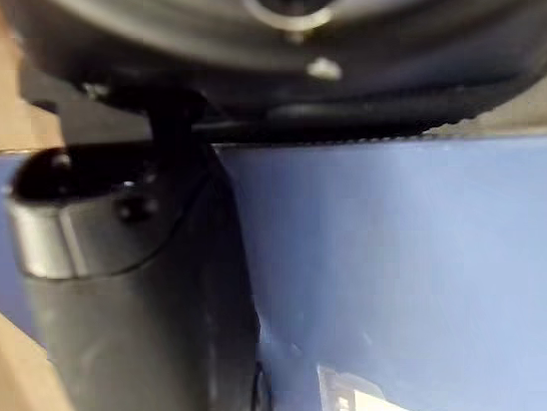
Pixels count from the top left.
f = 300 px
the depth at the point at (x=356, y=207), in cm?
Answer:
5.9 cm
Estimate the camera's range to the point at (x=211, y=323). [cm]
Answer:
6.0 cm
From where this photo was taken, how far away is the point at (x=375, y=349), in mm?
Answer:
65 mm
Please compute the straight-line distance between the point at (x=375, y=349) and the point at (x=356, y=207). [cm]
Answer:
3.3 cm
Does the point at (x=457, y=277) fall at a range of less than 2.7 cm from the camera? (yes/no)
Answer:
no
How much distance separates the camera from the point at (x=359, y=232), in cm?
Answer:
6.0 cm
